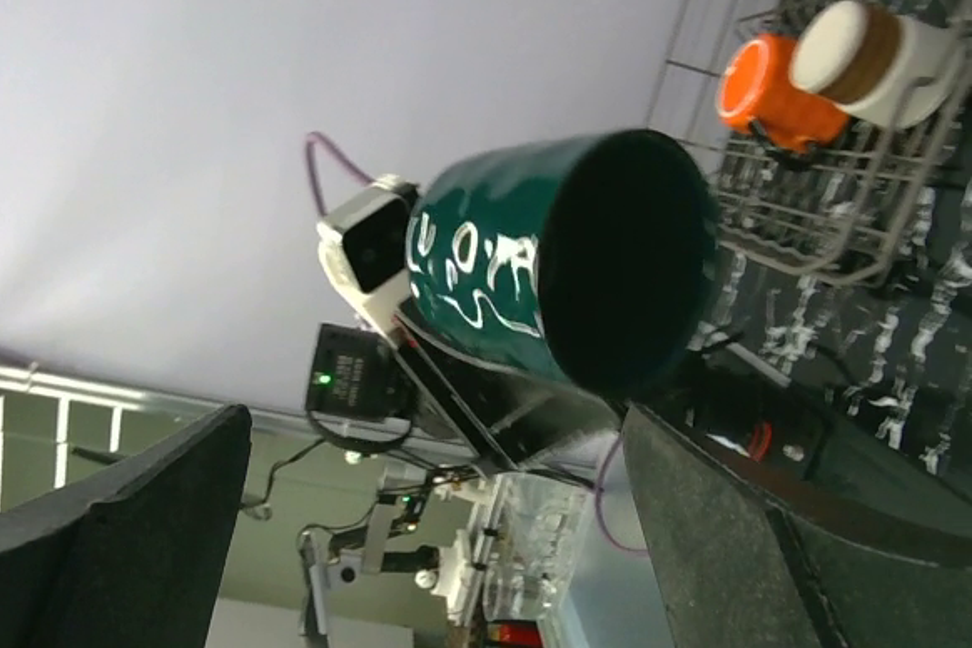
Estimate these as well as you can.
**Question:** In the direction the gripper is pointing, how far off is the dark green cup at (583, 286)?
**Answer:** 0.105 meters

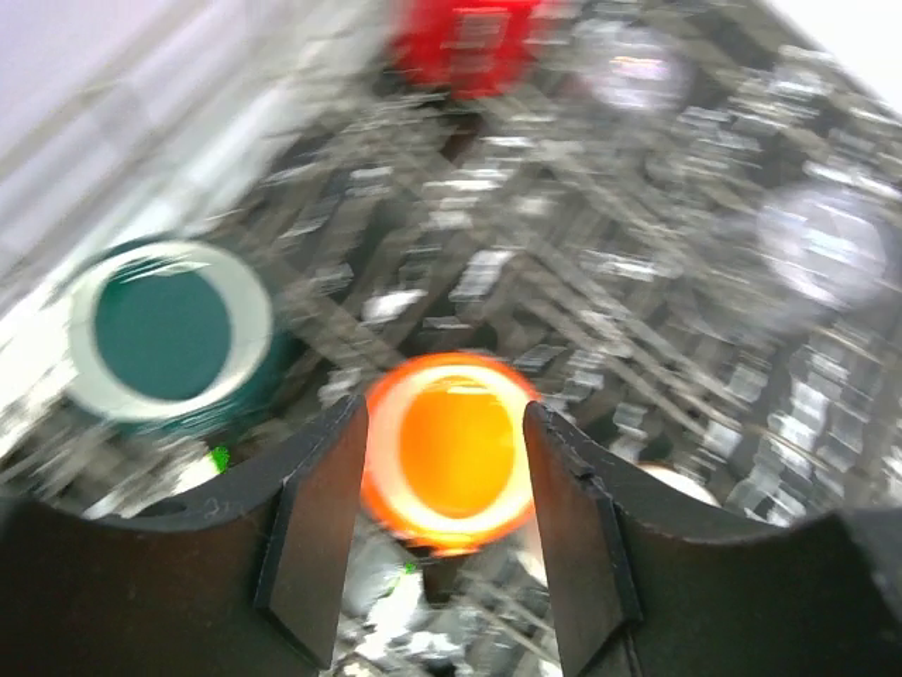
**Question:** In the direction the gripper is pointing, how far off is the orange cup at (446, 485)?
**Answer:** 0.020 meters

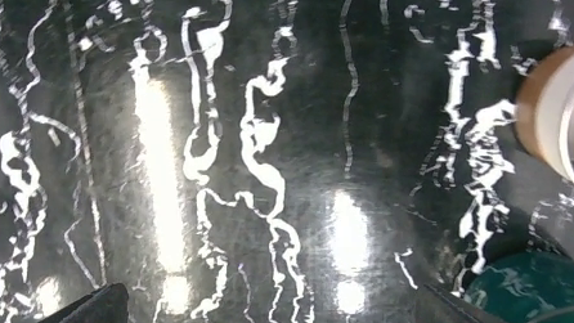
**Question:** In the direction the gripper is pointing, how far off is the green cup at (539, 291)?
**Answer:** 0.065 meters

